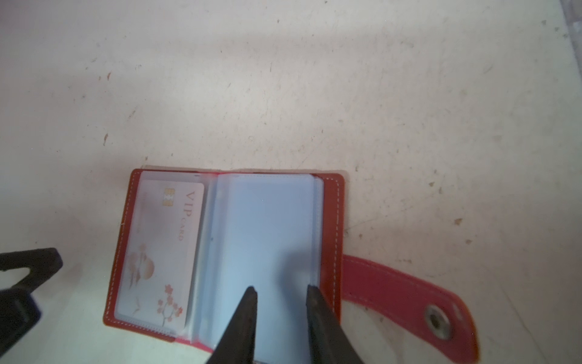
Counting everything to the gripper's right as seen by the camera, is the pale credit card @ x=161, y=249 one of the things counted?
Answer: no
For someone opposite the camera, to bring the pale credit card @ x=161, y=249 closer to the blue-lined sleeves @ x=268, y=227, should I say move it to your right or left?
Answer: left
